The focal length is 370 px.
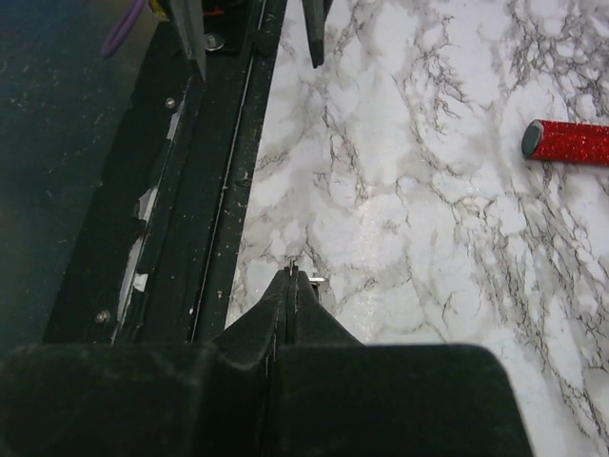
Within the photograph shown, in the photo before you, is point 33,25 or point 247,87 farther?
point 33,25

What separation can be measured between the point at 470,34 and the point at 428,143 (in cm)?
19.0

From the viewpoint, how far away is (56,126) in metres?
0.405

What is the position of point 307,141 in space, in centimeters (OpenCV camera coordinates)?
(0.1, -9.6, 40.2)

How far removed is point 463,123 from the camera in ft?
1.362

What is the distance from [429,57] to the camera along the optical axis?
0.457m

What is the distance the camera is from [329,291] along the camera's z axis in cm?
33.4

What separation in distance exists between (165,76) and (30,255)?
241mm

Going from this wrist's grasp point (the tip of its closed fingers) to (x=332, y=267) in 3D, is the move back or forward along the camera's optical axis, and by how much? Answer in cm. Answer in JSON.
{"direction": "forward", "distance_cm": 19.5}

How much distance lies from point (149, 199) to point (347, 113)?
230 millimetres

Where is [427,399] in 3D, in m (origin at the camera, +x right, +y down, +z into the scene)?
(0.010, 0.014, 0.031)

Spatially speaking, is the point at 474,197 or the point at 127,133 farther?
the point at 127,133

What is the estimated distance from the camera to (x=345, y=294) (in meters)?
0.333

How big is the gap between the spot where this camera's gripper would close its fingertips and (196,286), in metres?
0.211

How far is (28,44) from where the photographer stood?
45.5cm

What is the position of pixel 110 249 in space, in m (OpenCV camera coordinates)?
(-0.182, 0.018, 0.345)

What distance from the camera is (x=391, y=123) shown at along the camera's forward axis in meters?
0.413

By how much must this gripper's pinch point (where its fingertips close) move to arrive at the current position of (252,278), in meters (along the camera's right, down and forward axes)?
(-0.043, 0.024, 0.189)

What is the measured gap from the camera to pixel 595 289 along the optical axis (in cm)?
33.7

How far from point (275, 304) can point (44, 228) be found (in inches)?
13.67

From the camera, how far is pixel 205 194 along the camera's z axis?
0.374 m

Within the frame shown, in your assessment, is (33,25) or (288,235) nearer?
(288,235)

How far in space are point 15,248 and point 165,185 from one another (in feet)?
0.482

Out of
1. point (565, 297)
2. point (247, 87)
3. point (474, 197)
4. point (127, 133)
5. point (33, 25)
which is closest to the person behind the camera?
point (565, 297)

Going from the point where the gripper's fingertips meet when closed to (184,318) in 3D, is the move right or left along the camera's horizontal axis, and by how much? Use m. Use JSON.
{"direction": "left", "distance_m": 0.101}

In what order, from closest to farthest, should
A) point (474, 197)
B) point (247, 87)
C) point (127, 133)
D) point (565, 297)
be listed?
point (565, 297), point (474, 197), point (127, 133), point (247, 87)

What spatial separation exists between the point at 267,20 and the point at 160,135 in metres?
0.223
